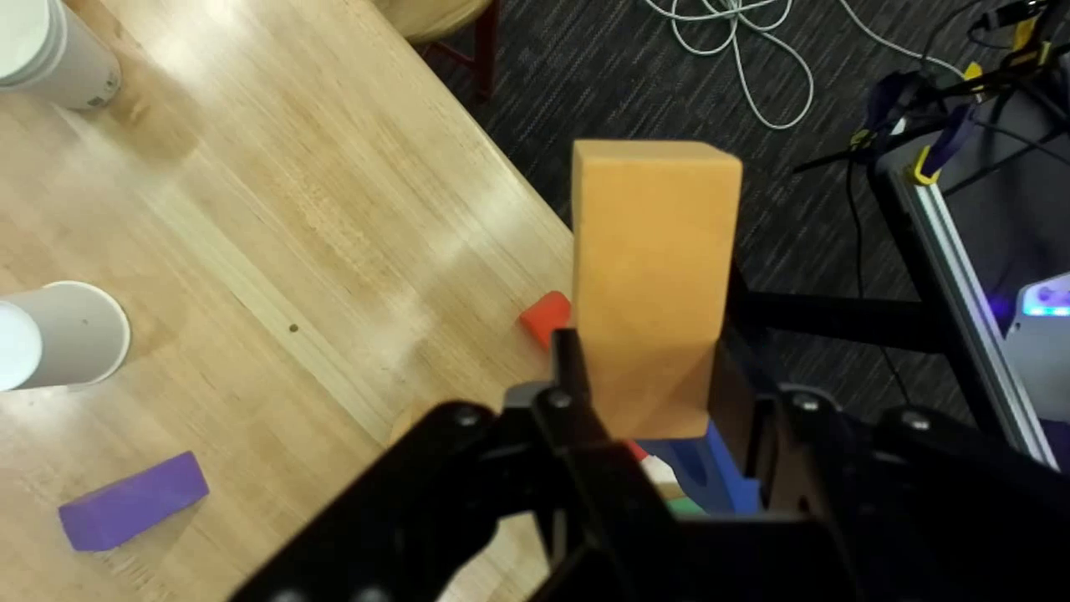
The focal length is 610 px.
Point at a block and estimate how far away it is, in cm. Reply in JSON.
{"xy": [656, 276], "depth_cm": 15.8}
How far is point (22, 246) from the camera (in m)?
0.46
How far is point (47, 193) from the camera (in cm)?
46.5
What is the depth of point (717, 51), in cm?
157.9
